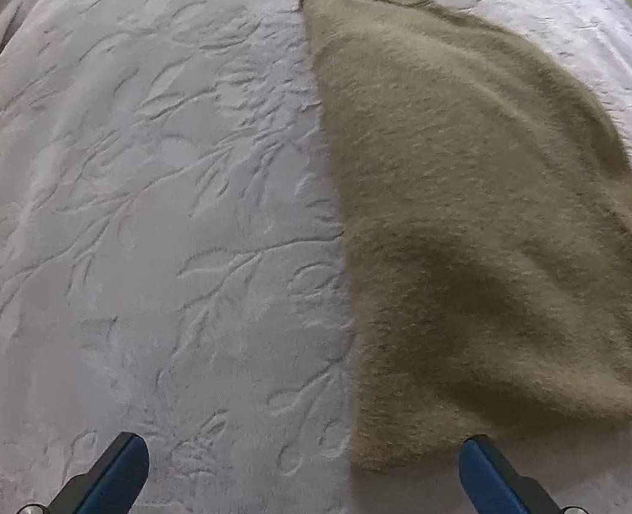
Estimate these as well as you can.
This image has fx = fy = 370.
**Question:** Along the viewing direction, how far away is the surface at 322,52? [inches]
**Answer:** That's 10.4 in.

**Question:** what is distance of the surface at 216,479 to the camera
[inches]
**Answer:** Roughly 8.2 in.

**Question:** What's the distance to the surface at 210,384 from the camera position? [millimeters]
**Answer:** About 235 mm from the camera.

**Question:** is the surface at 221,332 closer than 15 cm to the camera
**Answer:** Nope.

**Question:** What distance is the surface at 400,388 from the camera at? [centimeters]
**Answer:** 19.6 cm.

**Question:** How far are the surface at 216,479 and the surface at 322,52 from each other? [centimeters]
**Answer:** Just about 32.3 cm.

